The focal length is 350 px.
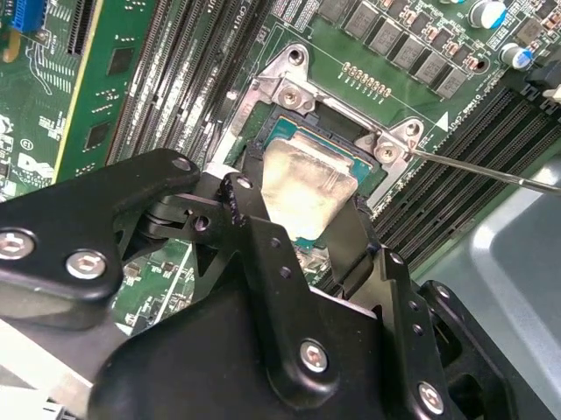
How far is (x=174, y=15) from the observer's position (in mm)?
118

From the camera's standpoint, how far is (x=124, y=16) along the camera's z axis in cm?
10.1

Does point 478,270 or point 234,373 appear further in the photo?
point 478,270

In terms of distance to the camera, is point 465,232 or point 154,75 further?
point 465,232

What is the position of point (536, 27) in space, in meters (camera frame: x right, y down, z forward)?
(0.089, -0.063, 0.120)

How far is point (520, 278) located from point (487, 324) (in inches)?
0.93

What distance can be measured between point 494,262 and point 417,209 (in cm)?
4.2

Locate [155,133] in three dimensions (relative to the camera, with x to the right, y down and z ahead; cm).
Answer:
(-5.0, -3.1, 14.2)

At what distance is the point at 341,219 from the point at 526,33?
0.094m

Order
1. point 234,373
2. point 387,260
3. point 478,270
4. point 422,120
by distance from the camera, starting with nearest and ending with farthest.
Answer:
point 234,373
point 387,260
point 422,120
point 478,270

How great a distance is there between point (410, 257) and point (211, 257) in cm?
11.6

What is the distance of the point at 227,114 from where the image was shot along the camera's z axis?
5.46 inches

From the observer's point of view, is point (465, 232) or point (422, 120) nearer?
point (422, 120)

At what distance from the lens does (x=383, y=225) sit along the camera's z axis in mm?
169

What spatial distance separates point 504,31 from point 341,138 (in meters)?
0.067

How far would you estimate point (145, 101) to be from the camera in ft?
0.442

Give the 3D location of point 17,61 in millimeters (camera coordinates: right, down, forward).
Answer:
(-98, -55, 128)

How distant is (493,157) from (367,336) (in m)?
0.110

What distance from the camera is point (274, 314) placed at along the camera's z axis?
66 mm

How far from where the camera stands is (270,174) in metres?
0.143

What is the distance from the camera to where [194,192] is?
107 mm

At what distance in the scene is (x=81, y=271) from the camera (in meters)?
0.059

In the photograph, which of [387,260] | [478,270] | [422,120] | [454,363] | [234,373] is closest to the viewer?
[234,373]
